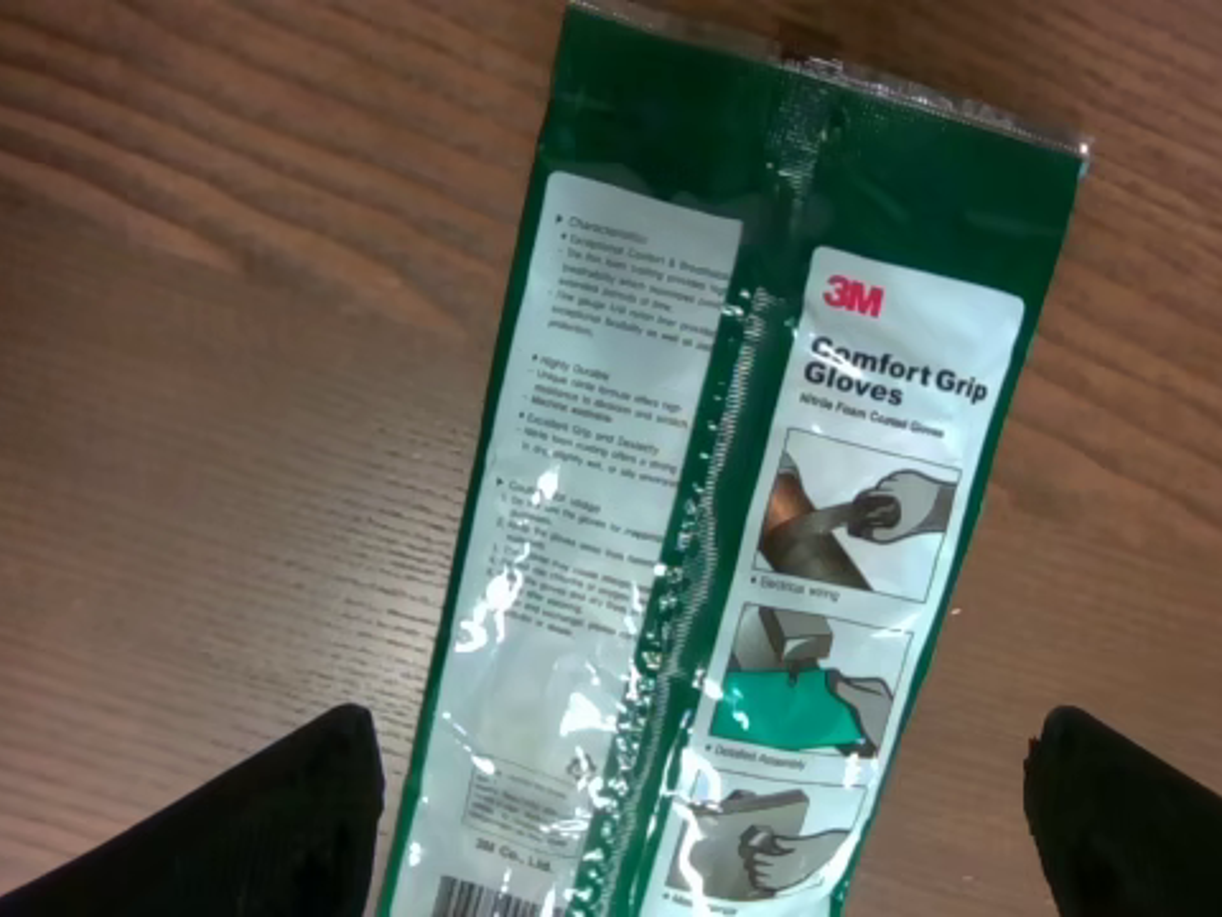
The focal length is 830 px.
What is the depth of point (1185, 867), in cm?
6.6
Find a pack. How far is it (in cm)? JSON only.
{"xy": [795, 217], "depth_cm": 21.2}
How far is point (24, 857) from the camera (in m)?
0.235
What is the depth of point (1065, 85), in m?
0.223
